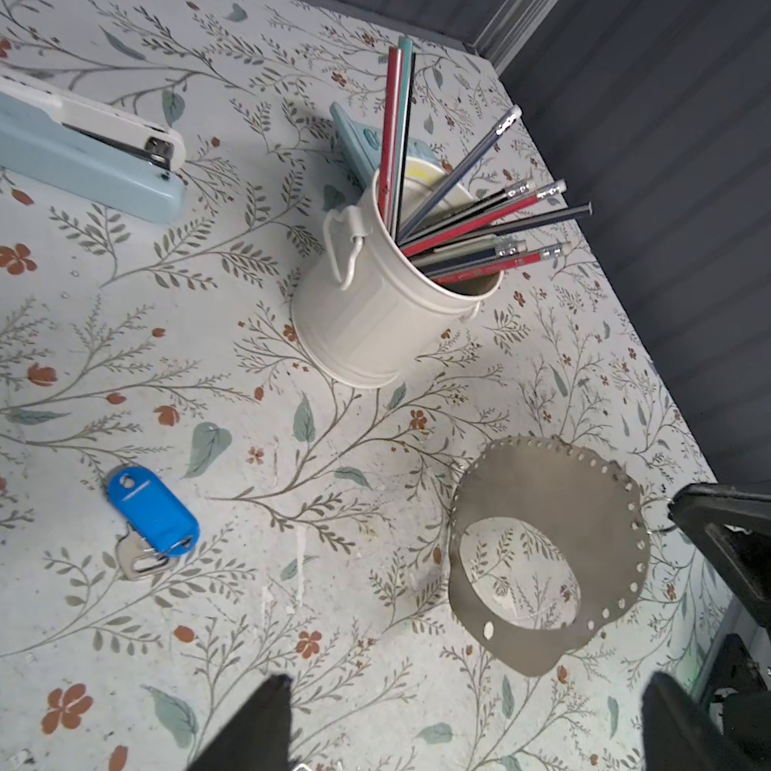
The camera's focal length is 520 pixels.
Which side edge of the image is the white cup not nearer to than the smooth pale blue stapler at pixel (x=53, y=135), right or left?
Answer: left
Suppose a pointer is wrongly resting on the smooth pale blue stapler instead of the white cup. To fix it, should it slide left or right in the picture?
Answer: right
